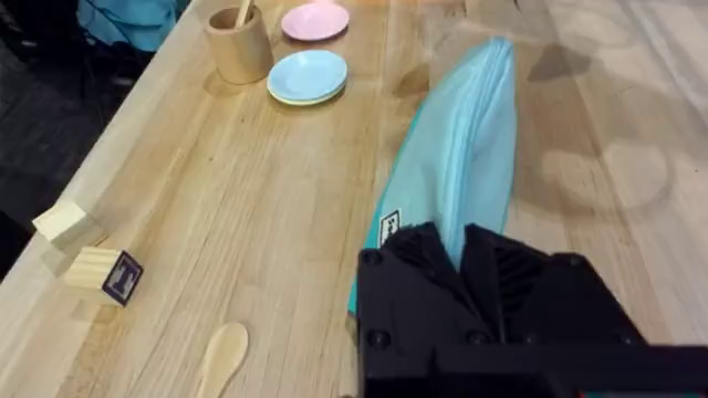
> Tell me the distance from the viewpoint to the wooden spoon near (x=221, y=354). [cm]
roughly 24.8 centimeters
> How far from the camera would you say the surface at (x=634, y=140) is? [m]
roughly 0.331 meters
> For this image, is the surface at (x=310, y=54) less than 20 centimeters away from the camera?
no
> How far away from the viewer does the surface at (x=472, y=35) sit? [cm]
roughly 44.2 centimeters
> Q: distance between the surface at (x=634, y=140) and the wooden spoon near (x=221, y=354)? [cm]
roughly 35.4 centimeters
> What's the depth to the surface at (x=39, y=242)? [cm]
roughly 31.5 centimeters
